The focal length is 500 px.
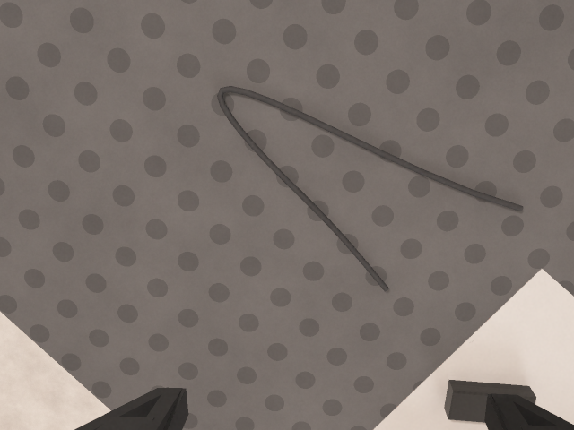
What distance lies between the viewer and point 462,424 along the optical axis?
0.36m

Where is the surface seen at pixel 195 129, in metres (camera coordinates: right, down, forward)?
(-0.058, -0.054, 0.318)

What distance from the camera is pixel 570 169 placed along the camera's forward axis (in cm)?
30.4

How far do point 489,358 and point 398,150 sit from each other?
0.16m

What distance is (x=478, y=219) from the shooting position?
31.8 cm

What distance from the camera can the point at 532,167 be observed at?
30.6 centimetres

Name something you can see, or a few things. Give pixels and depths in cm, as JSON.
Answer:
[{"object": "block", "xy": [473, 398], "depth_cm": 33.6}]

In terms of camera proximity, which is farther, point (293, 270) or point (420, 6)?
point (293, 270)

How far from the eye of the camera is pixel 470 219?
318 mm

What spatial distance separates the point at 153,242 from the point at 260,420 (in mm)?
155

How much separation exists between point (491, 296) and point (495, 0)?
188 millimetres

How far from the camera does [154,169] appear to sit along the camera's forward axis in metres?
0.33

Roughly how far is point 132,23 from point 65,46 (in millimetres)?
44

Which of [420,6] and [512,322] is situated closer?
[420,6]

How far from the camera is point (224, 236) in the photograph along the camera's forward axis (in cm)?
33.6

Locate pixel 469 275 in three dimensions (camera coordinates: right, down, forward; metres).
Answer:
(0.123, 0.041, 0.329)

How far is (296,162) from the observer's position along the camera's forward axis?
0.32 m
